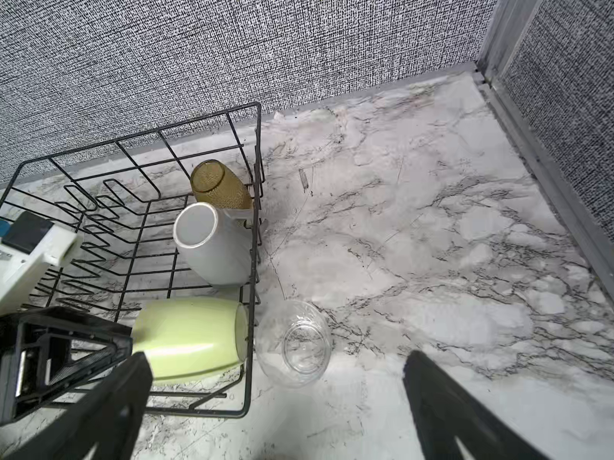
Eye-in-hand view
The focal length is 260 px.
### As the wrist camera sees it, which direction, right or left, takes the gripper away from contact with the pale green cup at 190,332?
right

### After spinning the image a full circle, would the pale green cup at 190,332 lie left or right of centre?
left

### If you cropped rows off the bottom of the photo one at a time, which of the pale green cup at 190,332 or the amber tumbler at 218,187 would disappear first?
the pale green cup

